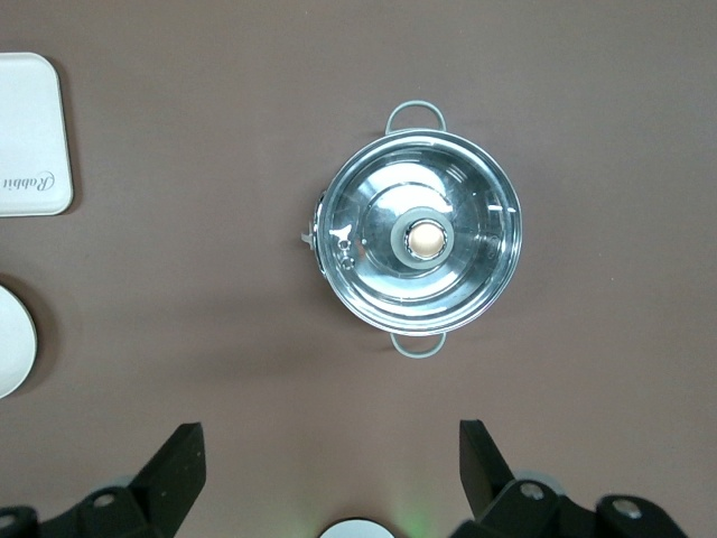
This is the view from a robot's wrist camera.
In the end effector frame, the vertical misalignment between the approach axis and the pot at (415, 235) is 62 mm up.
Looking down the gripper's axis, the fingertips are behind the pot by 308 mm.
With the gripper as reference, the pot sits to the right.
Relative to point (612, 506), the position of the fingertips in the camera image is higher.
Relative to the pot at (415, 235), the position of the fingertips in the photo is lower.
